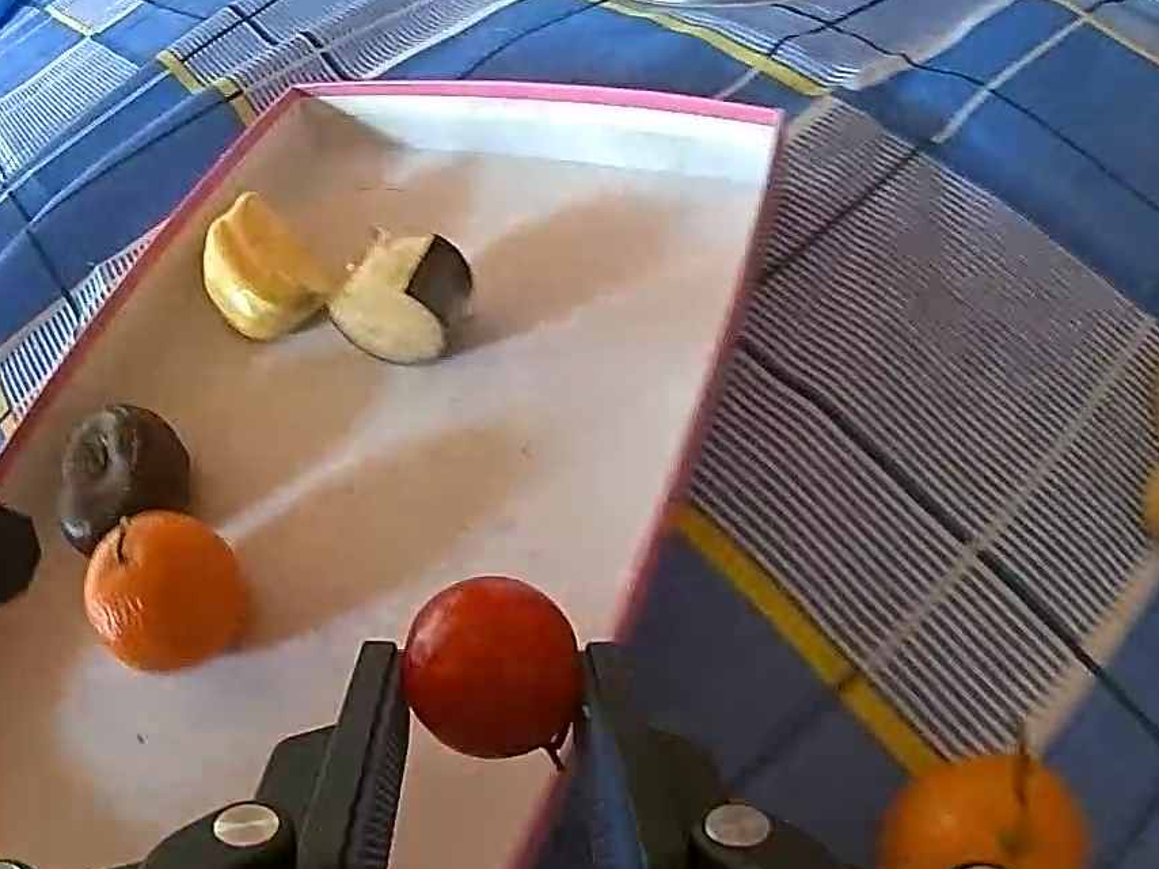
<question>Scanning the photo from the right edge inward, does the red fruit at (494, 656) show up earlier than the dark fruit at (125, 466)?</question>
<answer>yes</answer>
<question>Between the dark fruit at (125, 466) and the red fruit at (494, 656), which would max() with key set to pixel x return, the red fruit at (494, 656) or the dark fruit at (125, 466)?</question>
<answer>the red fruit</answer>
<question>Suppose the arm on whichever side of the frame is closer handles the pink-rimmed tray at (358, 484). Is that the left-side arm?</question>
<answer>yes</answer>
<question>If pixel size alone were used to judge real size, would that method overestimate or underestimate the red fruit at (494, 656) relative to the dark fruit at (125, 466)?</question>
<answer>overestimate</answer>
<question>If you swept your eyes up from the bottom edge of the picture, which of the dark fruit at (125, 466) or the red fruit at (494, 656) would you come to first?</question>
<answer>the red fruit</answer>
